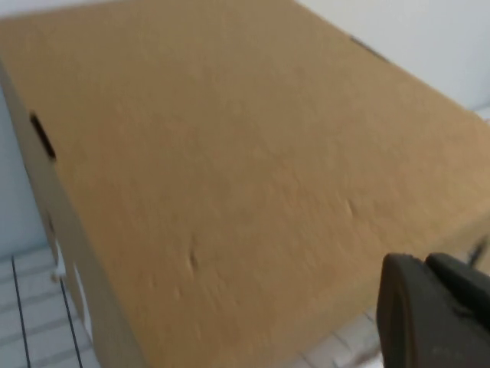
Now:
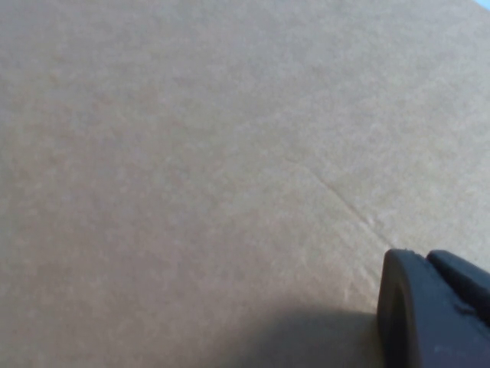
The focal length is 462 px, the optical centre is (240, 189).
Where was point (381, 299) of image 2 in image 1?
on the gripper
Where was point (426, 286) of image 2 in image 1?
on the gripper
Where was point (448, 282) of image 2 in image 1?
on the gripper
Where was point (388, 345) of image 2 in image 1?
on the gripper
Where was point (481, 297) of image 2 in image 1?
on the gripper
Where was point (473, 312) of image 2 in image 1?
on the gripper
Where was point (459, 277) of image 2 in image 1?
on the gripper
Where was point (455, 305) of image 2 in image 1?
on the gripper
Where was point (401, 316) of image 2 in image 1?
on the gripper
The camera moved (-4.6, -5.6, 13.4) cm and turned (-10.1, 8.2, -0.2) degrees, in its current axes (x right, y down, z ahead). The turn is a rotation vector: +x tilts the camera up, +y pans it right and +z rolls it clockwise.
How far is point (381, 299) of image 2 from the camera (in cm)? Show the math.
Match in image 1: it moves with the camera, so can't triangulate
Depth by eye ≈ 11.7 cm
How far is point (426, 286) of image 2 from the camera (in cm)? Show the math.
Match in image 1: it moves with the camera, so can't triangulate
Depth by eye ≈ 9.7 cm
